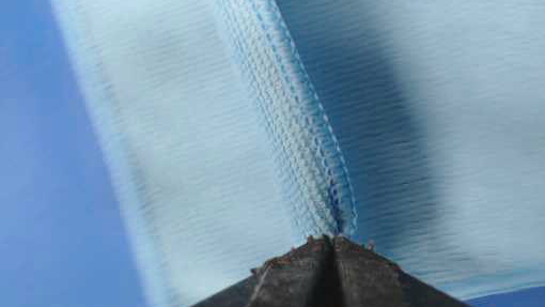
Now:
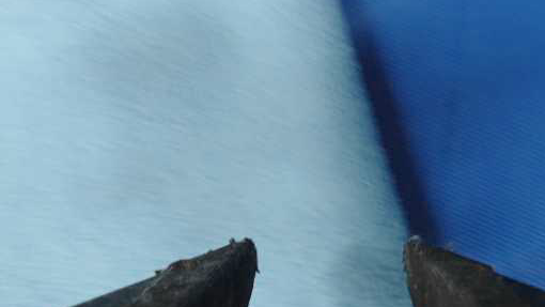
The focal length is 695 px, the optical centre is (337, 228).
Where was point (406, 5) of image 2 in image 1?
out of view
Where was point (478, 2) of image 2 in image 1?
out of view
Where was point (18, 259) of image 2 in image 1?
[198, 160]
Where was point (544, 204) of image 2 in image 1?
out of view
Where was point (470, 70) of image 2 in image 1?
out of view
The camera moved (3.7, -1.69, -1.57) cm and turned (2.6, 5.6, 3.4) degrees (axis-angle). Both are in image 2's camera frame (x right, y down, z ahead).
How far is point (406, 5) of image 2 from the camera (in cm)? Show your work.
Match in image 1: out of view, so can't triangulate
Depth by eye ≈ 21.0 cm
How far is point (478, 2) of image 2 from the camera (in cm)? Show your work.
Match in image 1: out of view, so can't triangulate
Depth by eye ≈ 20.8 cm
